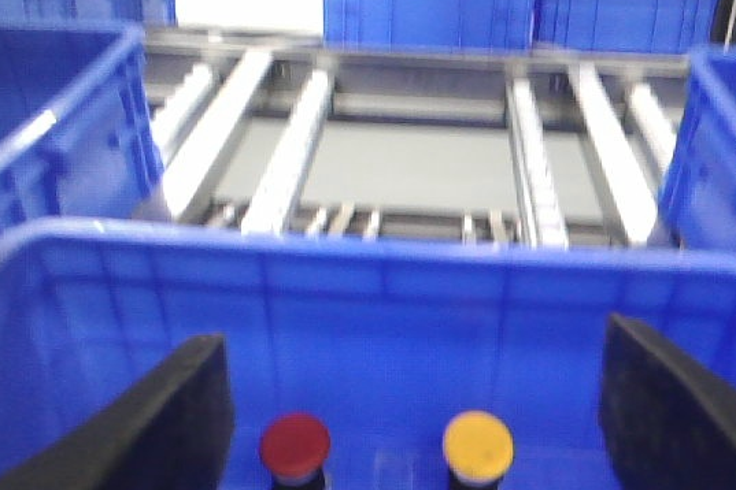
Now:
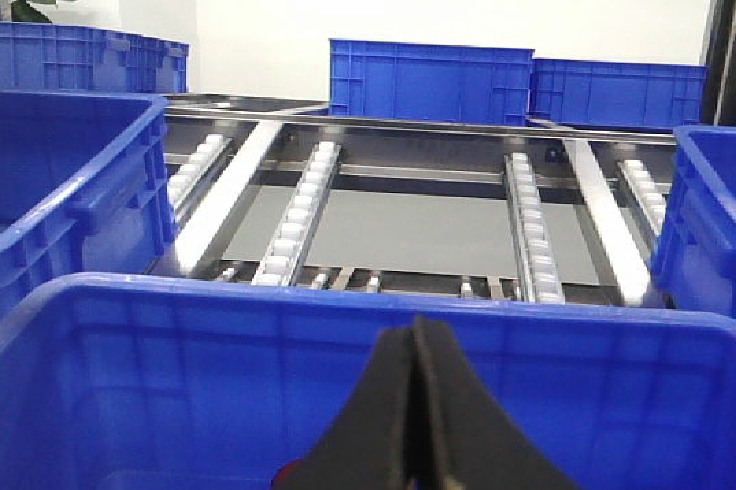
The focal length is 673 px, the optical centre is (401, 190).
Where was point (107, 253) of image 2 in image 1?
[86, 196]
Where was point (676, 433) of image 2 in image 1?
hidden
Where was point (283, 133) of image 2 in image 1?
[273, 65]
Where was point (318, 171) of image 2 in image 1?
[311, 105]
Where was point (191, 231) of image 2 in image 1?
[177, 171]
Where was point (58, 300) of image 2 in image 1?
[24, 250]
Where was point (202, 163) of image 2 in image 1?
[188, 98]
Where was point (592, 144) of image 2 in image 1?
[599, 71]
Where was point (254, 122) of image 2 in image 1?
[241, 53]
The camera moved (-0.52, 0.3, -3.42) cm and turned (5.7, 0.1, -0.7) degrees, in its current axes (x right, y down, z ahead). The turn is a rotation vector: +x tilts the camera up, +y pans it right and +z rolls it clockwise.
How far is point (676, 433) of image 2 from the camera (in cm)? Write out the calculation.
Same point in image 1: hidden, so can't triangulate
Depth by eye ≈ 43.8 cm
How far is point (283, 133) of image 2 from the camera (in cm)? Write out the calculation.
Same point in image 1: (273, 65)
Lens distortion: small
Without the rotation = (273, 65) rotated by (-5.7, -0.1, 0.7) degrees = (275, 132)
Shift in x = 275 - 283 = -8 px, too small to triangulate
Depth by eye ≈ 109.1 cm
